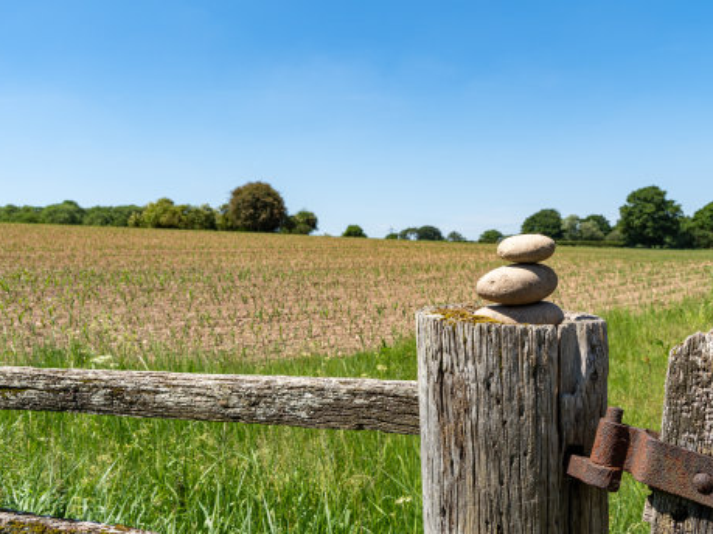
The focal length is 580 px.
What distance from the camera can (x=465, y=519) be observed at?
1471mm

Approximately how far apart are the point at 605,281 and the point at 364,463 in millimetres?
19268

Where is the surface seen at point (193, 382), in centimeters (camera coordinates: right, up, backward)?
(-57, -41, -209)

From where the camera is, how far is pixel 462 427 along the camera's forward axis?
1.44m

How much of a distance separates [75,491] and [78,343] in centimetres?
402

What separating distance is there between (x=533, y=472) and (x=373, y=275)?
69.7ft

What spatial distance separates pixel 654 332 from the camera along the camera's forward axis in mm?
7928

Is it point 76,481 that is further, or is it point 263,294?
point 263,294

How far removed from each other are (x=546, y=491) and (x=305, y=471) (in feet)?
7.10

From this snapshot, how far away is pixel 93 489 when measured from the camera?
3.33 m

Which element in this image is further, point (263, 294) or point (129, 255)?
point (129, 255)

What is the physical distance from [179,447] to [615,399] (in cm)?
402

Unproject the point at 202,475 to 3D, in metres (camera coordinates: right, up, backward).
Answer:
(-0.81, -1.11, -3.14)

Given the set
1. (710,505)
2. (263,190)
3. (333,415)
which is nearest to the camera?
(710,505)

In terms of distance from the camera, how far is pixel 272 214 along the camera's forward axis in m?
76.5

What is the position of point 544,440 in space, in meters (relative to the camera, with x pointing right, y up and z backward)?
(0.46, -0.42, -1.38)

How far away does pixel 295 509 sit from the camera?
9.33 ft

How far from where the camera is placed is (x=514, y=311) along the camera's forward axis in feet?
5.12

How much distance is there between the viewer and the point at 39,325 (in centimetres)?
1040

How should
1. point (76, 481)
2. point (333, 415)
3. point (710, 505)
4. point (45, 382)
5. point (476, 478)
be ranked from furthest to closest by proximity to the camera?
1. point (76, 481)
2. point (45, 382)
3. point (333, 415)
4. point (476, 478)
5. point (710, 505)

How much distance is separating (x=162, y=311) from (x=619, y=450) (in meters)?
12.5

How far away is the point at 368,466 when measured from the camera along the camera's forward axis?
3.39m
